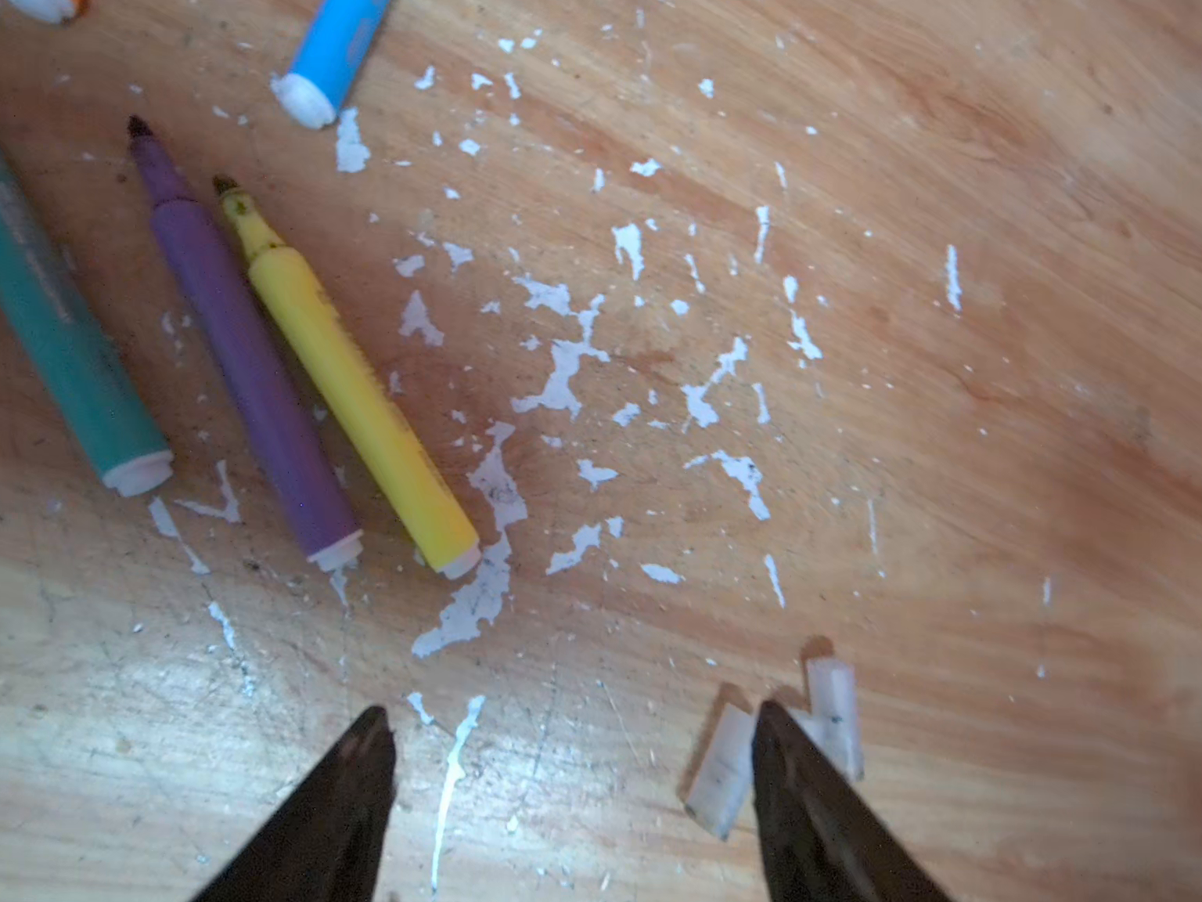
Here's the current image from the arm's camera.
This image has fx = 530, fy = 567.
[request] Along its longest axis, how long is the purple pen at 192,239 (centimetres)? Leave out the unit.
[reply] 12.4
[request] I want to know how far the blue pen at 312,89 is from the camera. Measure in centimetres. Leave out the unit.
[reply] 15.1
